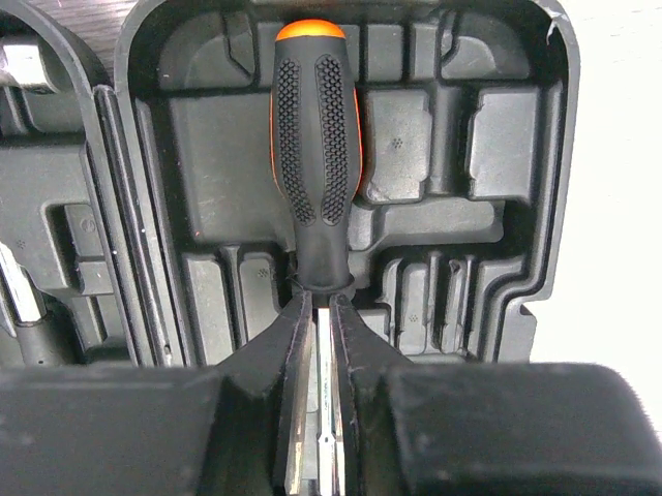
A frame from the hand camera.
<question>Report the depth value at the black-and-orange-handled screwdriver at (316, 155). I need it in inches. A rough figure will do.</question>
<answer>5 inches</answer>
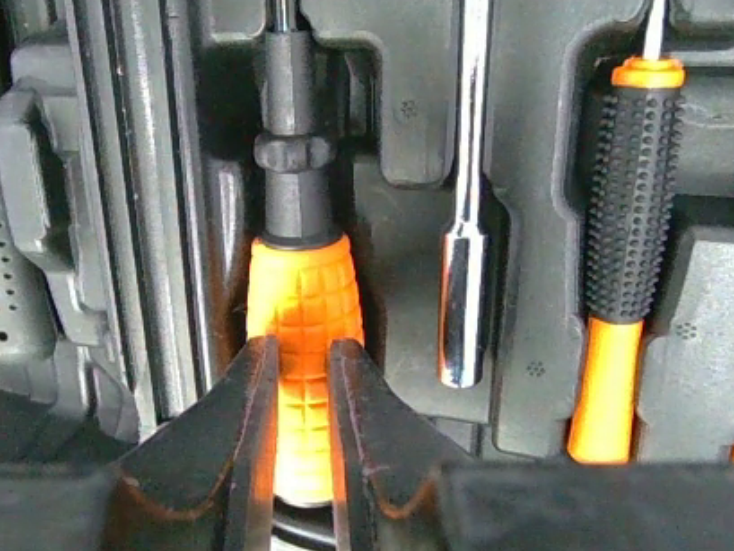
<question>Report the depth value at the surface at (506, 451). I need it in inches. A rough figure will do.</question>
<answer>6 inches</answer>
